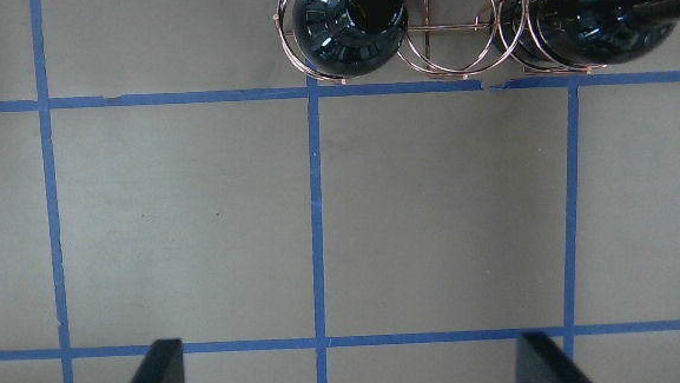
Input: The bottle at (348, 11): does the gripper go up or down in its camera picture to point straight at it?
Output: Go up.
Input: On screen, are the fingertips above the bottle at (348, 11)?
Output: No.
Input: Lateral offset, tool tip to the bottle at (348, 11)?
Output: I'd say 0.6 cm right.
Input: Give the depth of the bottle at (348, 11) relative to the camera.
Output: Approximately 23.7 cm.
